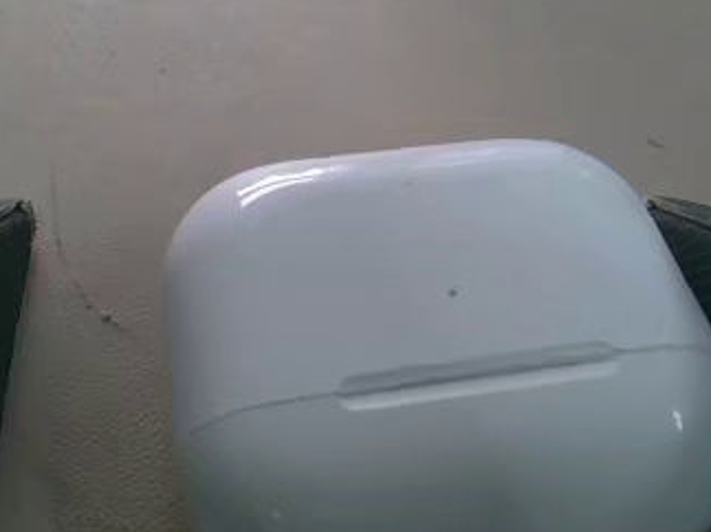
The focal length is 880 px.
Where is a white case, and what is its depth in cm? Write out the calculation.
Location: (447, 359)
Opposite edges: (172, 412), (708, 323)
Size in pixels = √((708 − 172)² + (412 − 323)²) = 543 px
True size ≈ 5.0 cm
Depth = focal length × true size ÷ size in pixels = 880 × 5.0 ÷ 543 = 8.1 cm
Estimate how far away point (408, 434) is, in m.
0.072
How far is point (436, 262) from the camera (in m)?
0.083
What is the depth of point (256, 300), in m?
0.081
